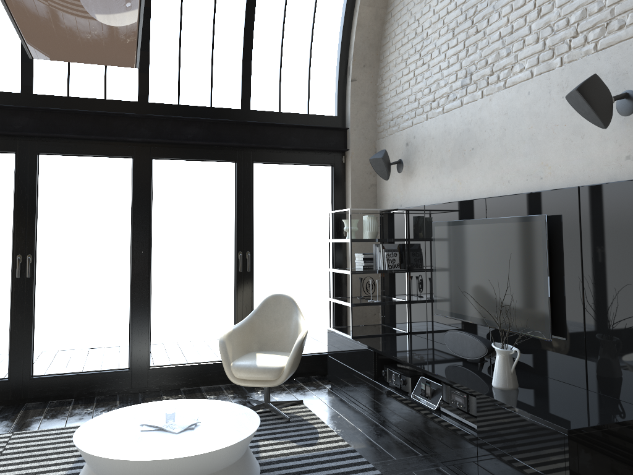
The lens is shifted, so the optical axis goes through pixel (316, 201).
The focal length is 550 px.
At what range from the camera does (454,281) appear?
4279 mm

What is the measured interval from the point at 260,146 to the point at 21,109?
2.22 m

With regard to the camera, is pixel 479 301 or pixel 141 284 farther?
pixel 141 284

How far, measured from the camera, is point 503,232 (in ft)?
12.3

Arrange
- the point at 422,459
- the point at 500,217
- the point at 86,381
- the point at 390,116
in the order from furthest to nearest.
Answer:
the point at 390,116 → the point at 86,381 → the point at 500,217 → the point at 422,459

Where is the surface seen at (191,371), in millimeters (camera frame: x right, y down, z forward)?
(-1218, 1648, 5322)

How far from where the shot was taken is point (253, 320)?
492 cm

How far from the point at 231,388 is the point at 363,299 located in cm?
154

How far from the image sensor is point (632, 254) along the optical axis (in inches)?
113

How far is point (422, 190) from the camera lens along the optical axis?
5065mm

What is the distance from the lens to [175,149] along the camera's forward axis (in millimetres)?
5421

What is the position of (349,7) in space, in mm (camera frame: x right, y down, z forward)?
(353, -2073, 5844)

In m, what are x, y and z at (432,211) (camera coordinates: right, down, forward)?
(1.00, 0.09, 4.73)

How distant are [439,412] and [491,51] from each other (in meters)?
2.63

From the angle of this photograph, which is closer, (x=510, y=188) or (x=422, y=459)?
(x=422, y=459)

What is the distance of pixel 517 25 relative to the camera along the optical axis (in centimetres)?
387

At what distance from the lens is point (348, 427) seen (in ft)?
13.7

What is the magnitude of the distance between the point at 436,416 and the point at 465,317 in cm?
88

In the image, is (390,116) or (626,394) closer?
(626,394)

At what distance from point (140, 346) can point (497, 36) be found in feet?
13.6

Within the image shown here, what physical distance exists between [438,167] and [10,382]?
4.21m

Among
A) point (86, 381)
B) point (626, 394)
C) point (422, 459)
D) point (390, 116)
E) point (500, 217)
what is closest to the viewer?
point (626, 394)

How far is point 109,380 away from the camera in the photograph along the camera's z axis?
5.07 m
